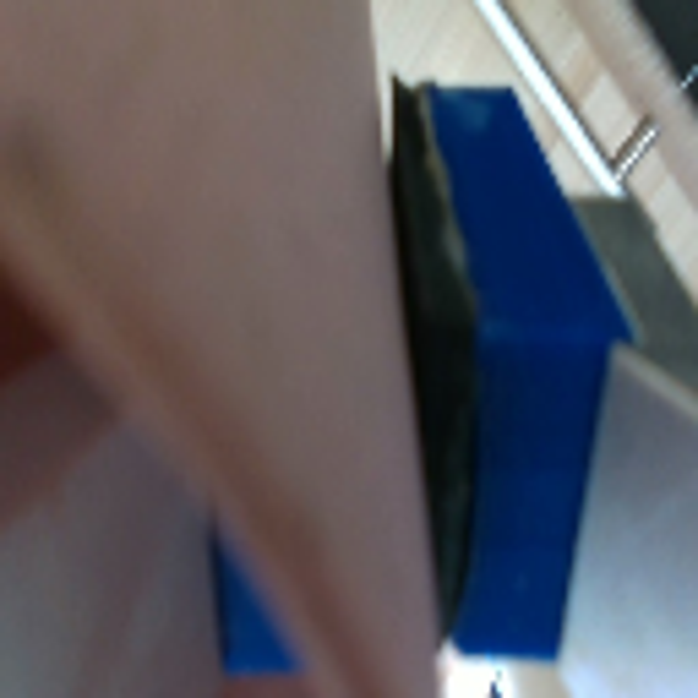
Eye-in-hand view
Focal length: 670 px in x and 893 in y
The depth at point <428, 24> is 0.620 meters.
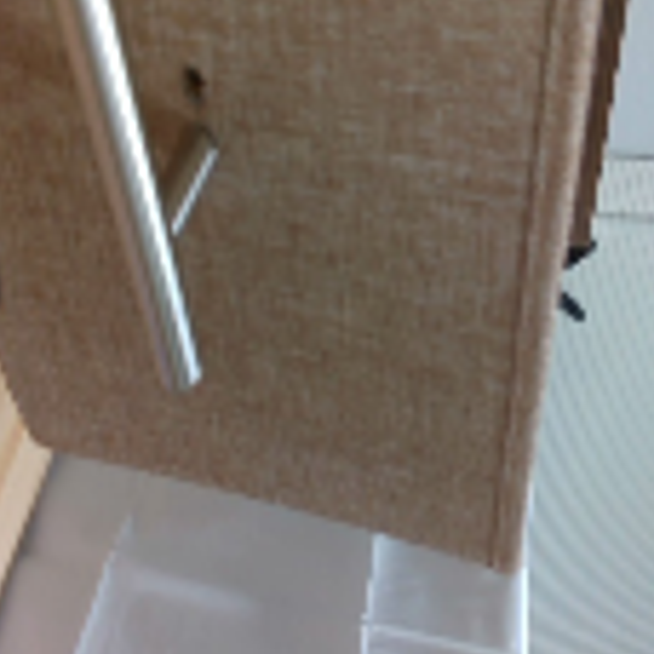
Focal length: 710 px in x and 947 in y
The depth at point <157, 605> is 0.644 meters.
